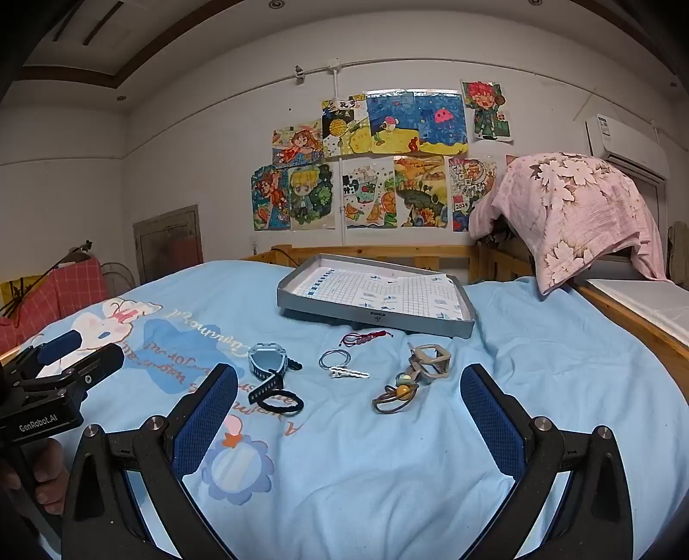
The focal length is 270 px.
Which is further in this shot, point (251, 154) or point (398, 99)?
point (251, 154)

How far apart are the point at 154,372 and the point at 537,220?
0.775 metres

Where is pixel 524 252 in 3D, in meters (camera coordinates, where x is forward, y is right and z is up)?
(0.750, 0.603, 0.130)

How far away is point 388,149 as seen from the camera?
3.845ft

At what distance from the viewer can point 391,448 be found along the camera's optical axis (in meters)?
0.199

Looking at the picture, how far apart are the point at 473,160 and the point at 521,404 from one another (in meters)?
1.243

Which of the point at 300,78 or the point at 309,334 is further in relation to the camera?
the point at 300,78

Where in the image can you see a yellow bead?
[404,392]

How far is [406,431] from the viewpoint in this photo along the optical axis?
21.2 centimetres

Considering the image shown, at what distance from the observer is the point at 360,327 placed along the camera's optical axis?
1.465ft

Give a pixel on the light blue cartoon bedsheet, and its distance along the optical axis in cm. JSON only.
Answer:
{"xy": [537, 345], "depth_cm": 28.3}

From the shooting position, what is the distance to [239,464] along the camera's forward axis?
0.534 feet

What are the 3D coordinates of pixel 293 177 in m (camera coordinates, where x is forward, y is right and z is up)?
(1.326, -0.292, 0.616)

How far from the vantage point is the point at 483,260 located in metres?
1.118

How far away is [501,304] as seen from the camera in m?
0.443

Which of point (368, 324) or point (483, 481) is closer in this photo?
point (483, 481)

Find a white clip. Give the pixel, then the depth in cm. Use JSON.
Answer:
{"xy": [348, 373], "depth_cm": 32.9}

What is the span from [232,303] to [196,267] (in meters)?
0.254

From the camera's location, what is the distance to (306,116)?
1215mm

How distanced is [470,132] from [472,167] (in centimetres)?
19.5
